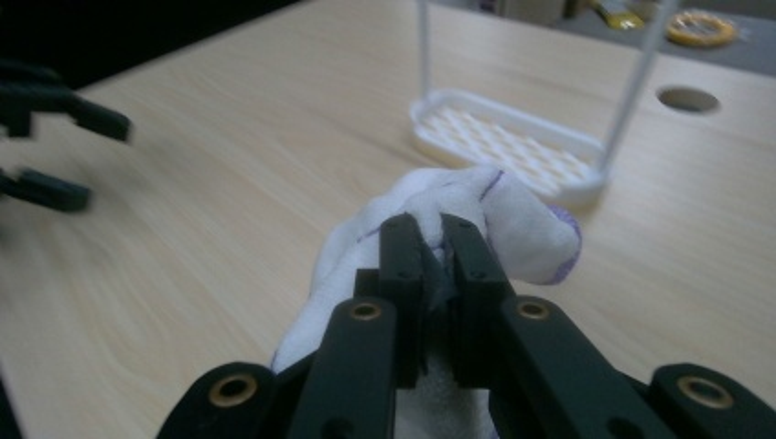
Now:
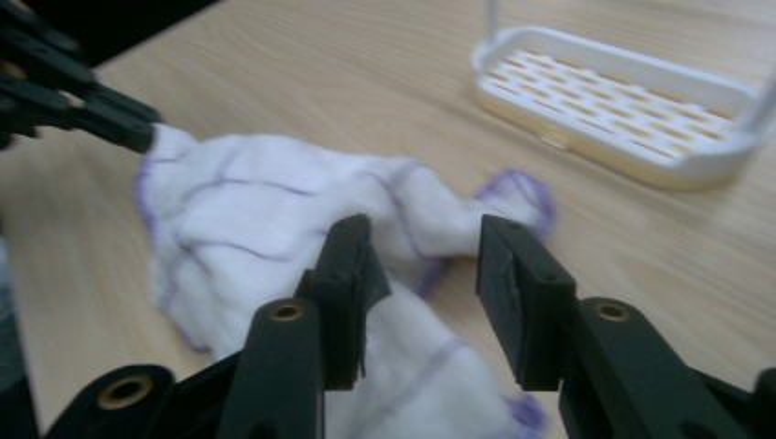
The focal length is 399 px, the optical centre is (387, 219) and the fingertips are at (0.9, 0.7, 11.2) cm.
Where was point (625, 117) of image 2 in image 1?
[522, 161]
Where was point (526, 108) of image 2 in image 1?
[453, 152]
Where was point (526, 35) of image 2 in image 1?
[450, 96]
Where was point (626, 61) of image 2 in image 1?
[522, 120]
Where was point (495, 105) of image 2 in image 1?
[429, 149]
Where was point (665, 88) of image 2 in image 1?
[548, 141]
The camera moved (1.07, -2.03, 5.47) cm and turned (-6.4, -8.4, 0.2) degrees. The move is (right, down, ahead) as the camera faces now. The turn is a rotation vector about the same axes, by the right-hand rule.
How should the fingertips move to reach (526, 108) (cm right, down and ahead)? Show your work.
Same point in image 1: (453, 152)
Lens distortion: small
With the camera's turn undone = (453, 152) rotated by (6.4, 8.4, -0.2) degrees = (517, 101)
Parallax in x = 517 - 526 = -9 px, too small to triangulate
Depth by eye ≈ 24.3 cm
Right of the camera = (x - centre x) * depth / focal length = (526 - 387) * 24.3 / 399 = 8.5 cm
Down from the camera = (y - centre y) * depth / focal length = (108 - 219) * 24.3 / 399 = -6.8 cm
Offset = (right, down, depth) - fingertips = (8.5, -6.8, 24.3) - (0.9, 0.7, 11.2) = (7.6, -7.5, 13.1) cm
Between the fingers? no
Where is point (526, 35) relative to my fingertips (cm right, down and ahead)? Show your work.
Same point in image 1: (450, 96)
Lens distortion: small
With the camera's turn undone = (450, 96) rotated by (6.4, 8.4, -0.2) degrees = (516, 39)
Parallax in x = 516 - 526 = -10 px
Pixels from centre = 516 - 387 = 129 px
Depth = (focal length * move right - pixels from centre * move ahead) / parallax = (399 * 1.07 - 129 * 5.47) / (-10) = (426.93 - 705.63) / (-10) = -278.7 / (-10) = 27.9 cm
Right of the camera ≈ 9.8 cm
Down from the camera ≈ -13.0 cm
Offset = (right, down, depth) - fingertips = (9.8, -13.0, 27.9) - (0.9, 0.7, 11.2) = (8.9, -13.7, 16.7) cm
Between the fingers? no
